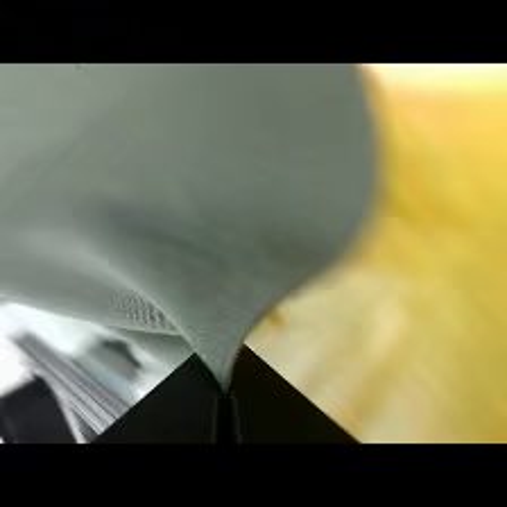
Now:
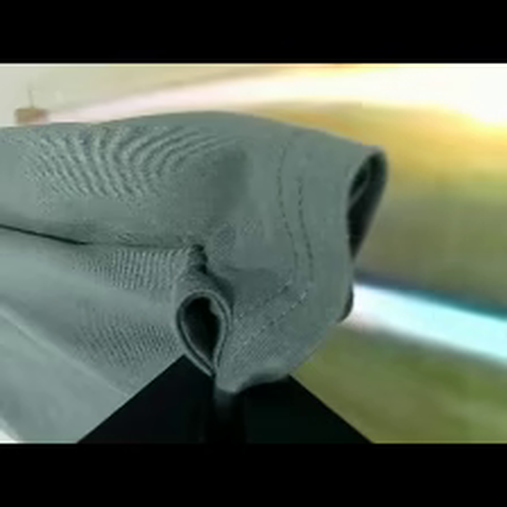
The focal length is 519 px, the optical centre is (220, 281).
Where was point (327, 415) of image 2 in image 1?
on the gripper
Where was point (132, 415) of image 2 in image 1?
on the gripper
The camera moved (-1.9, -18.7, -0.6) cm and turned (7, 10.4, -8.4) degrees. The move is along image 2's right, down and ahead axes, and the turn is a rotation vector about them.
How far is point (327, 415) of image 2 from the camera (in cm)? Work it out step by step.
Match in image 1: it moves with the camera, so can't triangulate
Depth by eye ≈ 14.7 cm
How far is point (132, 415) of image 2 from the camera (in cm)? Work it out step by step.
Match in image 1: it moves with the camera, so can't triangulate
Depth by eye ≈ 14.1 cm
